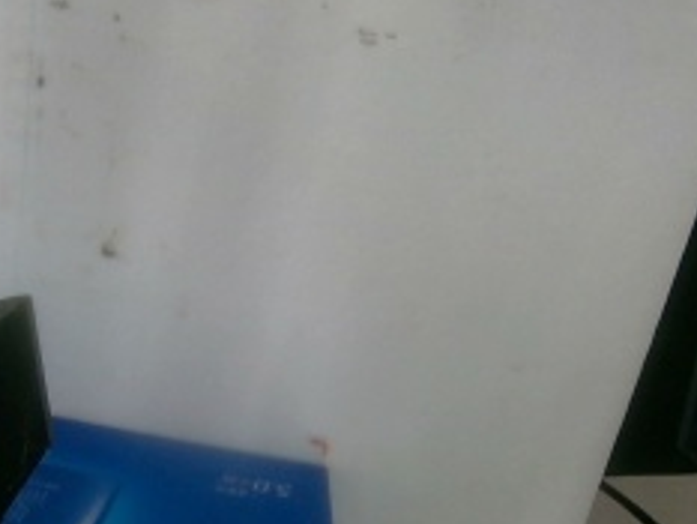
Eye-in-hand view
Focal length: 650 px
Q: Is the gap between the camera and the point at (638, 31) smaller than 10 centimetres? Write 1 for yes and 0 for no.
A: 0
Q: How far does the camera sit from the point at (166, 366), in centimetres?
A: Its depth is about 30 centimetres.
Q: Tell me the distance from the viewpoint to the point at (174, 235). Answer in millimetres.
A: It's about 284 millimetres away.
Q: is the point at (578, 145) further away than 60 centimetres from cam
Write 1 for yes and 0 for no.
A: 0
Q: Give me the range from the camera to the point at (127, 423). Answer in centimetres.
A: The depth is 30 centimetres.
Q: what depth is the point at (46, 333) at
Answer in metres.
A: Roughly 0.29 metres from the viewpoint.
